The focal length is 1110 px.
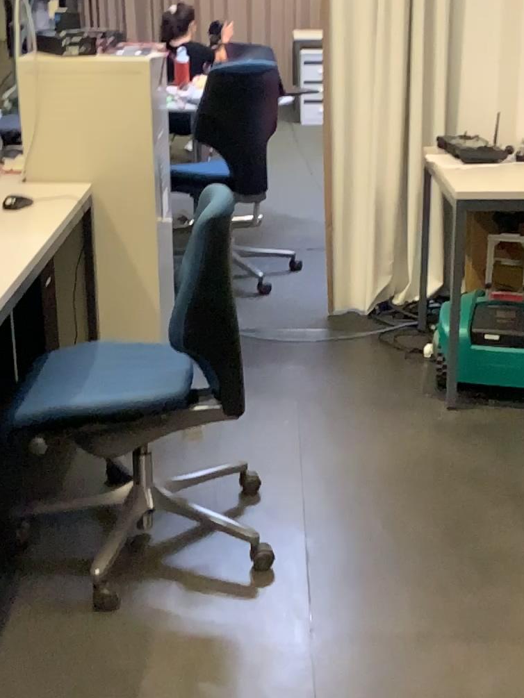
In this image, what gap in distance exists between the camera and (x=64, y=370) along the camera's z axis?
9.11 feet

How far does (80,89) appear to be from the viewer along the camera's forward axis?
346cm

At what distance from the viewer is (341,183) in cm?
432

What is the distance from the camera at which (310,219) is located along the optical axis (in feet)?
15.7

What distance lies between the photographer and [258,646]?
245cm

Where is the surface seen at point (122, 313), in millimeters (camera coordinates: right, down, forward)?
(-460, -119, 3688)

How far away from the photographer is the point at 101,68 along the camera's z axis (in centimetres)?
342

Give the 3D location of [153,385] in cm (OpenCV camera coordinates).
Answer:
(-26, 9, 266)

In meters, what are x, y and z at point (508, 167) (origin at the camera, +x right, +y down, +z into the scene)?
(0.85, -0.62, 3.77)

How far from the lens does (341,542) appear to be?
112 inches

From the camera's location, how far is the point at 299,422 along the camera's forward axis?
3549 millimetres

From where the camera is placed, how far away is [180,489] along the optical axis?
306 cm
